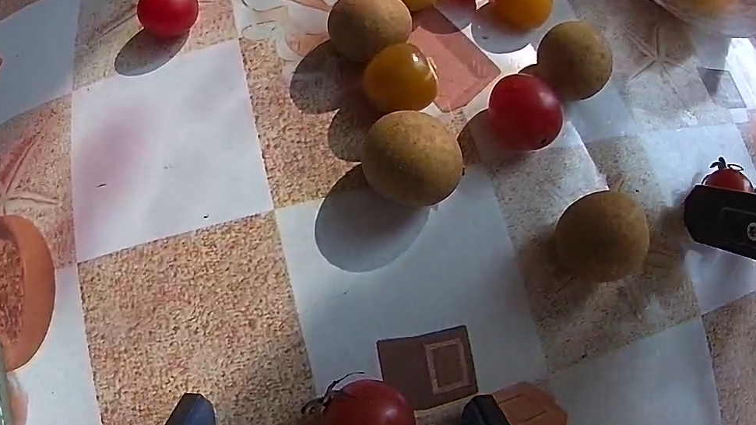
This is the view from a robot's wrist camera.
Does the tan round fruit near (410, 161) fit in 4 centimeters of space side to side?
yes
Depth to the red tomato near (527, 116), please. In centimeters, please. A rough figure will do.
12
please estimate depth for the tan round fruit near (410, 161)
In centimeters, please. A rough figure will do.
11
